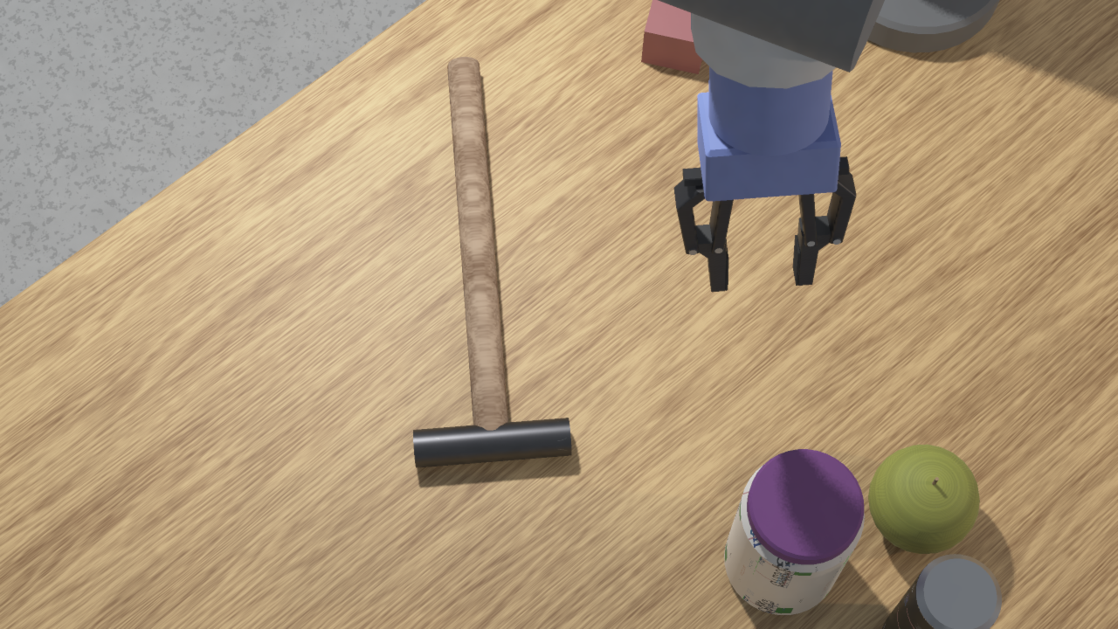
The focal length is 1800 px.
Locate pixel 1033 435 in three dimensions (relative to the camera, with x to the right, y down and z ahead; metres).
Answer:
(0.340, 0.087, 1.288)

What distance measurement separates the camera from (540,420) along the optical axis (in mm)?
1267

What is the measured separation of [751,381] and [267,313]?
1.173 feet

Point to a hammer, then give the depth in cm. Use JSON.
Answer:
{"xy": [481, 308], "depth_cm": 129.5}

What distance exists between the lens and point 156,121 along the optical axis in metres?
2.125

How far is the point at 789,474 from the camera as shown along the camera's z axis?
113.2 centimetres

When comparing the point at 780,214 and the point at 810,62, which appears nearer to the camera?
the point at 810,62

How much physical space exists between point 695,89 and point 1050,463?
1.281ft

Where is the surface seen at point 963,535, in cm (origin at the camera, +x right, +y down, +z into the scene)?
(27.4, 15.0, 121.5)

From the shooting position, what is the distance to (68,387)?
1.295 metres

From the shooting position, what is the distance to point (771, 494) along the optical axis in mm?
1127

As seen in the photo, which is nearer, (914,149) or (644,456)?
(644,456)

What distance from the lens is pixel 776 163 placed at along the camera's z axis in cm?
96.4

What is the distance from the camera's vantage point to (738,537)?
1164 mm

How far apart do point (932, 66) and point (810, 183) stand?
0.475m

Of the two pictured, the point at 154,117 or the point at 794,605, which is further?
the point at 154,117

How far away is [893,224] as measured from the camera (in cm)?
135.4

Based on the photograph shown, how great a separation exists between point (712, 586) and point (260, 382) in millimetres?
355
